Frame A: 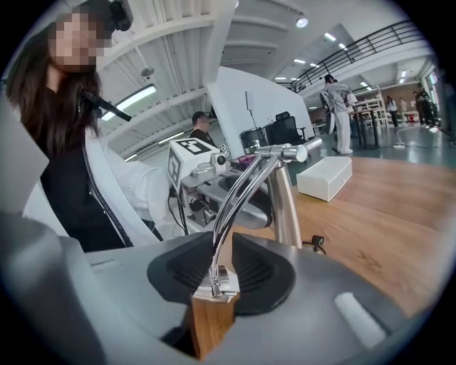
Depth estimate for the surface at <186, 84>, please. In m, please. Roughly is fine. That's 2.0 m.
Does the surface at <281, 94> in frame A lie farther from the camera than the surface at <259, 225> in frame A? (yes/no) Yes
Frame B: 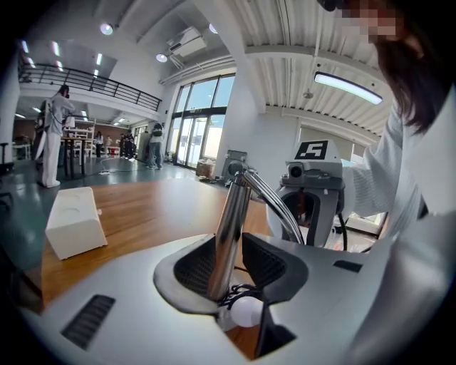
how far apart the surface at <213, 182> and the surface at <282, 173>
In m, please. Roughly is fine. Approximately 2.1 m.
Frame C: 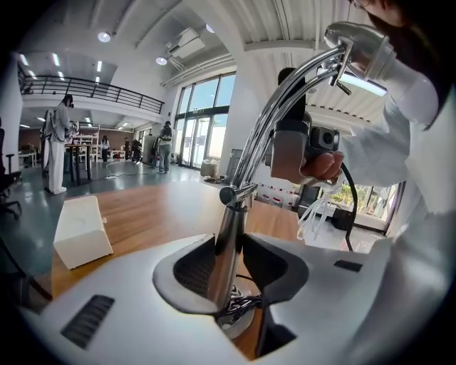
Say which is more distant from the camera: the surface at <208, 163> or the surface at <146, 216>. The surface at <208, 163>, I'd say.
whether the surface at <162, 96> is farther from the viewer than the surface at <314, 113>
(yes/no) Yes
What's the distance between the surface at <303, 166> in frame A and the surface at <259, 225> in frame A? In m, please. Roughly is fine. 2.3 m
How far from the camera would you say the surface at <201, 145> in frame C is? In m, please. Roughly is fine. Depth: 4.5 m.
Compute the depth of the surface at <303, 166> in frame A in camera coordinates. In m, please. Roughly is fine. That's 1.9 m.
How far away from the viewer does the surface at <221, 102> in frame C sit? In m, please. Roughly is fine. Close to 3.8 m.
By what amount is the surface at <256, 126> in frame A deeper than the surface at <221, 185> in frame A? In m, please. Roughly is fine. By about 2.6 m.
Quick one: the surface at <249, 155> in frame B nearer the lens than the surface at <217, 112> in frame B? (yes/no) Yes
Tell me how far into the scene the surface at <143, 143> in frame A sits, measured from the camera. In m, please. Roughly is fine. Roughly 3.7 m from the viewpoint.
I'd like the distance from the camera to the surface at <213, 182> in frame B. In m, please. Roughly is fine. 3.3 m from the camera.
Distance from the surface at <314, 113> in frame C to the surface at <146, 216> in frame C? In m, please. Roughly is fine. My estimate is 3.8 m.
